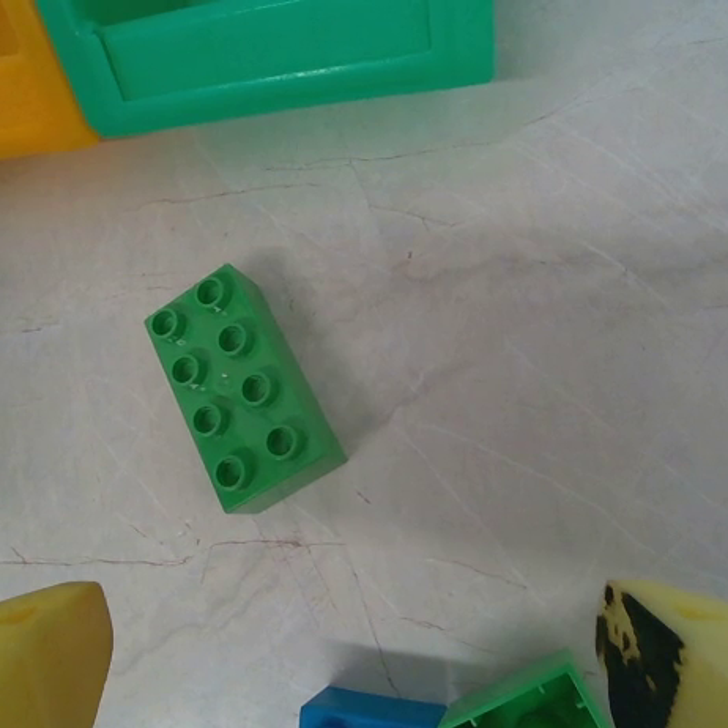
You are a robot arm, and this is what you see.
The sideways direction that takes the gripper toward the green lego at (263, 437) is left.
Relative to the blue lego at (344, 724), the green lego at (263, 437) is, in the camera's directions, 0.8 inches left, 2.5 inches up and 0.7 inches forward.
